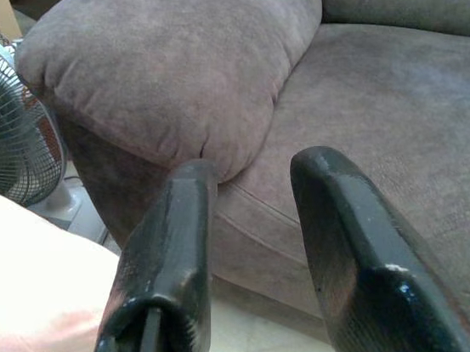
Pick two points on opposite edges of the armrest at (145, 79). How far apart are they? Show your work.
True size ≈ 29.6 cm
Opposite edges: (23, 79), (285, 79)
Size in the image = 285 - 23 = 262 px
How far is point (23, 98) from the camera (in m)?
0.49
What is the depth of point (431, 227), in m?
0.33
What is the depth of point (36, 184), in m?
0.52
